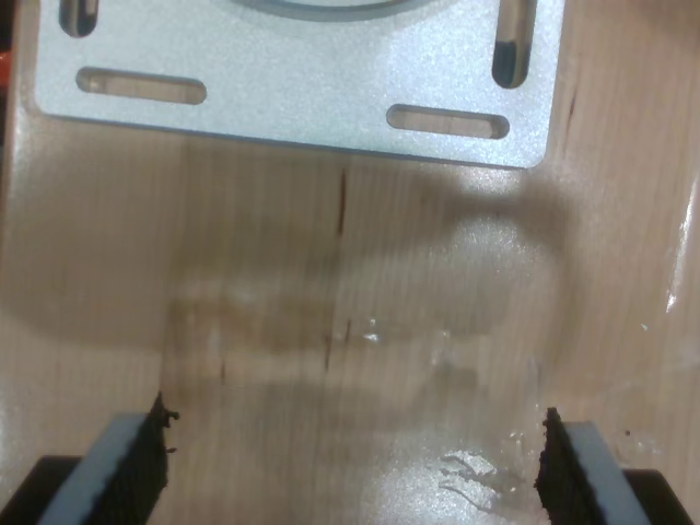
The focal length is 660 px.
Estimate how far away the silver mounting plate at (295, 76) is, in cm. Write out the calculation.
Actual span ≈ 13.1 cm
Opposite edges: (38, 41), (552, 84)
Span in the image = √((552 - 38)² + (84 - 41)²) = 516 px
Depth = focal length × actual span / span in the image = 660 × 13.1 / 516 = 16.8 cm
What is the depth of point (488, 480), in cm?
19.2
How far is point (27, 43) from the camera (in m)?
0.171
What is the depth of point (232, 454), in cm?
18.7
